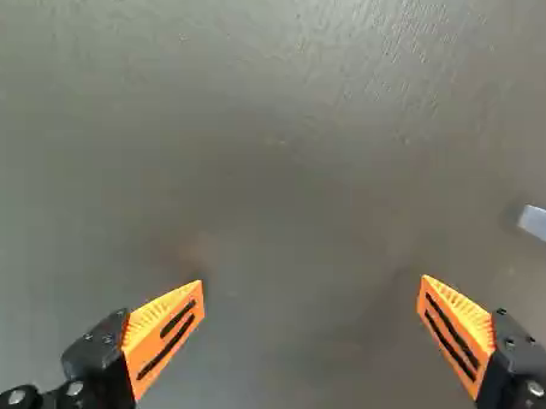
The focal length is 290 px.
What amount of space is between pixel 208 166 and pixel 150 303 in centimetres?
7.6

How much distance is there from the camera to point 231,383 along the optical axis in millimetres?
206

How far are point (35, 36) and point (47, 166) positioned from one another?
59 mm

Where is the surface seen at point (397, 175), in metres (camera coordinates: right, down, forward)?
(0.072, -0.017, 0.161)

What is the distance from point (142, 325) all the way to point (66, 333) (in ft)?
0.298

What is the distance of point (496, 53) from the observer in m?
0.142

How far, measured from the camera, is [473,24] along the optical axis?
0.138m

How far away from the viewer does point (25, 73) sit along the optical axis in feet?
0.476

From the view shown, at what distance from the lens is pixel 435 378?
21.2 cm

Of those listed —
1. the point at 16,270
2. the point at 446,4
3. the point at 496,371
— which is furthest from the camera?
the point at 16,270

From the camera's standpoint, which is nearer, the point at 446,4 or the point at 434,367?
the point at 446,4

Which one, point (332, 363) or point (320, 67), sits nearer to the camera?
point (320, 67)

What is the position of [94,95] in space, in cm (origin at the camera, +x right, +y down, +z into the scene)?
(-8.4, -5.1, 14.8)

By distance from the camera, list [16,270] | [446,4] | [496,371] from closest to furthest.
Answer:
[496,371] < [446,4] < [16,270]

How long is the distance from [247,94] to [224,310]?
131mm

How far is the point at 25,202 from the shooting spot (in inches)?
6.42

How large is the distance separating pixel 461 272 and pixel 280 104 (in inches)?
6.44

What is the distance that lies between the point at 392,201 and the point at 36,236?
20.1 cm

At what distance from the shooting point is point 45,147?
15.5 cm

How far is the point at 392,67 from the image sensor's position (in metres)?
0.144

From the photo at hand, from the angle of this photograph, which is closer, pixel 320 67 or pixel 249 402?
pixel 320 67

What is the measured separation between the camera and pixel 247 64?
14.4 cm

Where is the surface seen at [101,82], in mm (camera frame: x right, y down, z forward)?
(-80, -57, 147)
